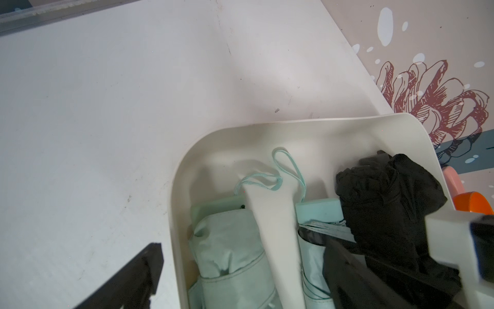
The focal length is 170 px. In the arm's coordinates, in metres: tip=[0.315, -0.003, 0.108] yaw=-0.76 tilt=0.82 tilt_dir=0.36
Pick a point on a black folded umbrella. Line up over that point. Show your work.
Black folded umbrella: at (387, 193)
Where the gripper would land: (218, 233)
Gap right in the picture: about 0.214 m
Gap up in the picture: about 0.031 m
Picture right, in the arm's axes = (cos(yaw), sin(yaw)) = (cos(-0.76), sin(-0.76)) = (0.725, -0.689)
Picture up, in the arm's axes = (-sin(yaw), cos(yaw)) = (0.689, 0.725)
Move = gap right * picture right + gap up * picture up = 0.214 * (0.725, -0.689) + 0.031 * (0.689, 0.725) = (0.177, -0.125) m
New position = tip + move = (0.315, -0.003) + (0.177, -0.125) = (0.492, -0.128) m
Distance to move = sqrt(0.177^2 + (-0.125)^2) = 0.217 m
Lined up to begin with (within 0.02 m)? 0.217 >= 0.02, so no
